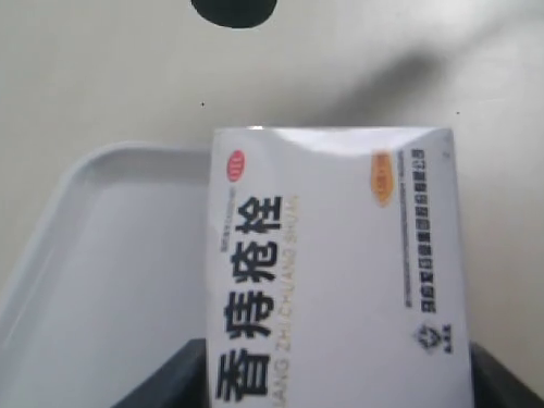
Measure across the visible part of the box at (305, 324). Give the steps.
True span ~ 4.9 cm
Edges: (207, 324), (466, 324)
Span in pixels = 466 - 207 = 259 px
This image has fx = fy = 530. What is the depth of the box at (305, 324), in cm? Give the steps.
Distance = focal length * true span / span in pixels = 530 * 4.9 / 259 = 10.0 cm
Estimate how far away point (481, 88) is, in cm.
29.3
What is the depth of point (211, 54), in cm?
33.2
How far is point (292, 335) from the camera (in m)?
0.100
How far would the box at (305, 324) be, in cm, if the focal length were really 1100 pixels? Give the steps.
Distance = focal length * true span / span in pixels = 1100 * 4.9 / 259 = 20.8 cm
